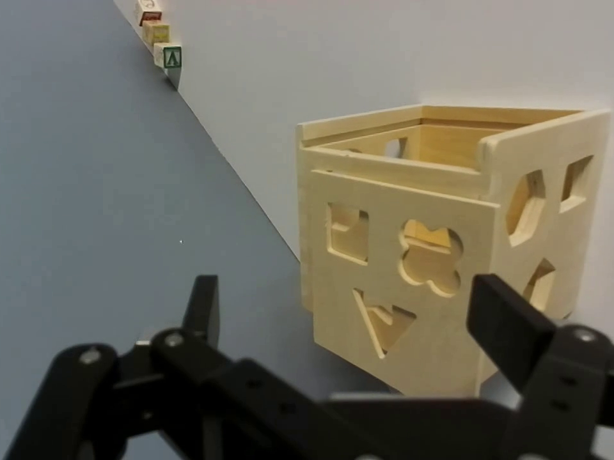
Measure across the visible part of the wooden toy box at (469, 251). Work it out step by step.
True span ~ 19.0 cm
Opposite edges: (300, 247), (584, 255)
Span in pixels = sqrt((584 - 300)**2 + (255 - 247)**2) = 284 px
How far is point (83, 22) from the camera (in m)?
0.793
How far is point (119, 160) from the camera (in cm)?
62.1
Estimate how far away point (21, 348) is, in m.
0.436
